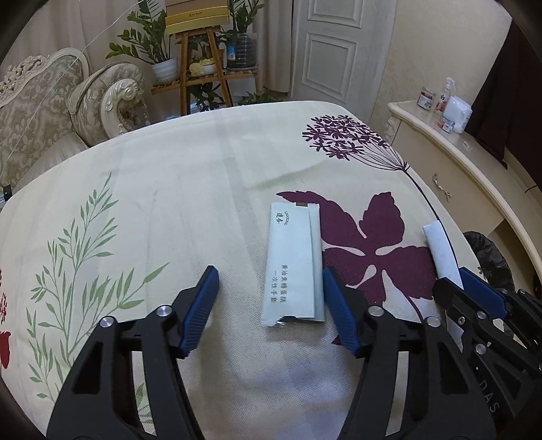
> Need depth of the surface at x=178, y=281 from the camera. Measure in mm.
117 millimeters
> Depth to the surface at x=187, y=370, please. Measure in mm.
84 millimeters
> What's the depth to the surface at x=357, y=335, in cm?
6.5 centimeters
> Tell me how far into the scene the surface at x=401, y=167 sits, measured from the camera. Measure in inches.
7.5 inches
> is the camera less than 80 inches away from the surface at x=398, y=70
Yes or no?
yes
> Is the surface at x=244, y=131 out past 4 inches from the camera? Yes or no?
yes
